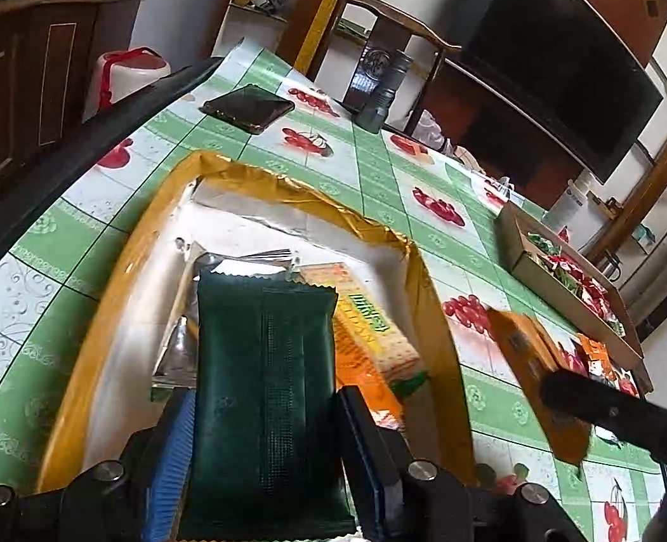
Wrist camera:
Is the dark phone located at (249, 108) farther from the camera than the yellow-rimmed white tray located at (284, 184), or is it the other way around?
The dark phone is further.

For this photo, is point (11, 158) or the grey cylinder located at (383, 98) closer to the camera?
That's the grey cylinder located at (383, 98).

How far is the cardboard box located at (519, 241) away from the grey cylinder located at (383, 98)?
Estimated: 31.3cm.

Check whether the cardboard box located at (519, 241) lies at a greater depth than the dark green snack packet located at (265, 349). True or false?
True.

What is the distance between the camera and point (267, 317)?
Looks like 13.3cm.

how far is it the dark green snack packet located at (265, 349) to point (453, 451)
Looks like 13.4cm.

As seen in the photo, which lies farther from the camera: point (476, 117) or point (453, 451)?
Point (476, 117) is farther.

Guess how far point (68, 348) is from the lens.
Close to 15.4cm.

